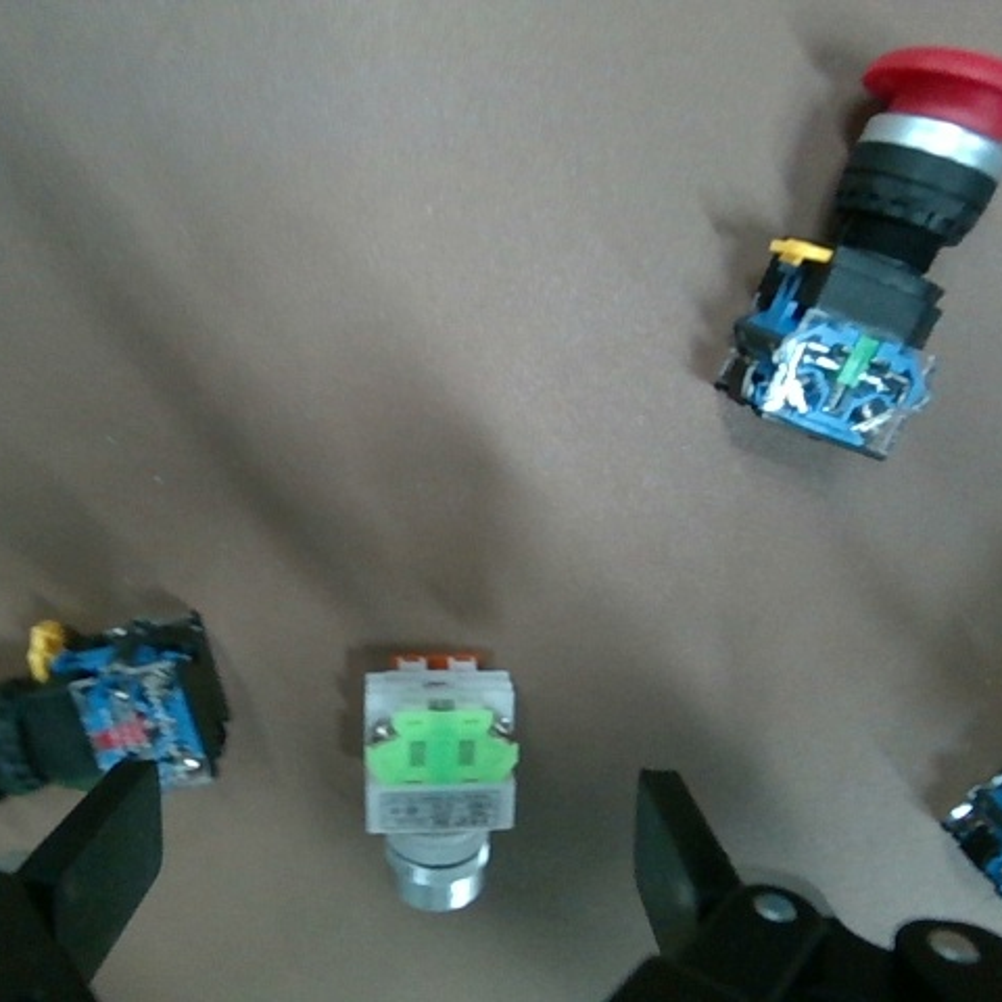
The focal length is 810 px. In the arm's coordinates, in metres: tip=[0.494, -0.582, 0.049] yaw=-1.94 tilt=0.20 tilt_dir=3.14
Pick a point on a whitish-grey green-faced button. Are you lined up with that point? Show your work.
Whitish-grey green-faced button: at (441, 771)
Where the gripper would land: (398, 743)
Gap right in the picture ≈ 0.010 m
Gap up in the picture ≈ -0.008 m
Picture right, in the arm's axes = (cos(yaw), sin(yaw)) = (cos(-1.94), sin(-1.94)) = (-0.361, -0.933)
Picture up, in the arm's axes = (-sin(yaw), cos(yaw)) = (0.933, -0.361)
Move = gap right × picture right + gap up × picture up = 0.010 × (-0.361, -0.933) + (-0.008) × (0.933, -0.361) = (-0.011, -0.006) m
New position = tip + move = (0.494, -0.582) + (-0.011, -0.006) = (0.483, -0.588) m
Length of the move = √((-0.011)² + (-0.006)²) = 0.013 m
Lined up (within 0.02 m)? 0.013 < 0.02, so yes
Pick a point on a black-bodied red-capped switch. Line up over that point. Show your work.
Black-bodied red-capped switch: at (873, 261)
Where the gripper would land: (398, 743)
Gap right in the picture ≈ 0.099 m
Gap up in the picture ≈ 0.107 m
Picture right, in the arm's axes = (cos(yaw), sin(yaw)) = (cos(-1.94), sin(-1.94)) = (-0.361, -0.933)
Picture up, in the arm's axes = (-sin(yaw), cos(yaw)) = (0.933, -0.361)
Move = gap right × picture right + gap up × picture up = 0.099 × (-0.361, -0.933) + 0.107 × (0.933, -0.361) = (0.064, -0.131) m
New position = tip + move = (0.494, -0.582) + (0.064, -0.131) = (0.558, -0.713) m
Length of the move = √(0.064² + (-0.131)²) = 0.146 m
Already lined up (within 0.02 m)? 0.146 ≥ 0.02, so no
